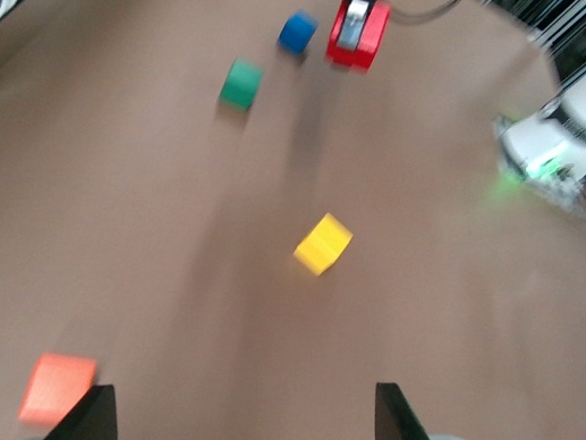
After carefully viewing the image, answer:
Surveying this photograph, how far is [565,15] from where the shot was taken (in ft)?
5.45

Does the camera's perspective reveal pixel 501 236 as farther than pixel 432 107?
No

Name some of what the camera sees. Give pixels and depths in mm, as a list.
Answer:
- blue cube [297,31]: 823 mm
- red block [372,33]: 509 mm

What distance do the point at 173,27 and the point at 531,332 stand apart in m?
0.81

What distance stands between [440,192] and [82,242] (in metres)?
0.64

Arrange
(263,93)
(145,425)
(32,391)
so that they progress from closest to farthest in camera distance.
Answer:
(32,391) < (145,425) < (263,93)

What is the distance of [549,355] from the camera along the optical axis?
757mm

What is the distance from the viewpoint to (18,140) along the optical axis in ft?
1.73

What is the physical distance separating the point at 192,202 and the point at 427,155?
51.7 cm

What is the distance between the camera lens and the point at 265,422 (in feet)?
1.62

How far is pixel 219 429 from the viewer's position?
1.540 ft

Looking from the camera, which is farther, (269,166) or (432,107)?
(432,107)

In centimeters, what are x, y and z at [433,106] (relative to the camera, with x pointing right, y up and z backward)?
(31.6, 25.6, -100.5)

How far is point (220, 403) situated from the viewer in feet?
1.58

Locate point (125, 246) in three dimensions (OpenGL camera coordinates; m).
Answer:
(-0.204, -0.032, -0.524)

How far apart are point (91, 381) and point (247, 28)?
690mm

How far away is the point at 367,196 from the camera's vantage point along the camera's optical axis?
0.76 metres

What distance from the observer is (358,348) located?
1.962 ft
